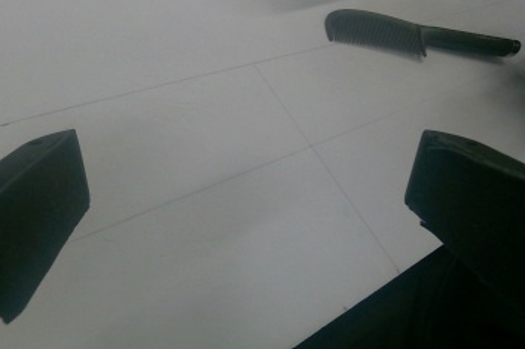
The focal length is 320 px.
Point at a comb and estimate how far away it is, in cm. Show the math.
Position in the image: (360, 27)
Opposite edges: (326, 22), (513, 54)
Span in the image = sqrt((513 - 326)^2 + (54 - 22)^2) = 190 px
Real span ≈ 21.3 cm
Depth = focal length * real span / span in the image = 320 * 21.3 / 190 = 35.9 cm
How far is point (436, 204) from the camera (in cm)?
7.9
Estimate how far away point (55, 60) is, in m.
0.243
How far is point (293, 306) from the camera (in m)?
0.191
